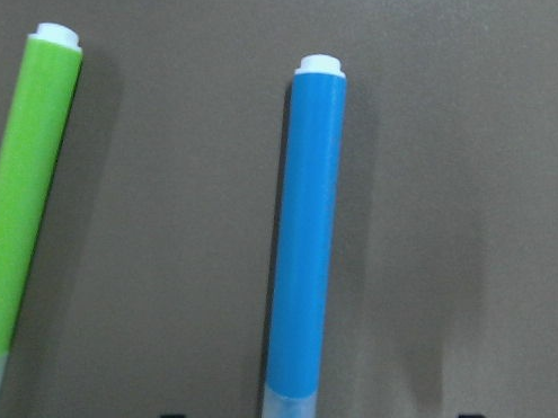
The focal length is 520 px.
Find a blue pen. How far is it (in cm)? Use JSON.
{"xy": [320, 80], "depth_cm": 14.8}
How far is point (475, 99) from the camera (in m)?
0.16
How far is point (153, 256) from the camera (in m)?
0.16
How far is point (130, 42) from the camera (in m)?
0.16
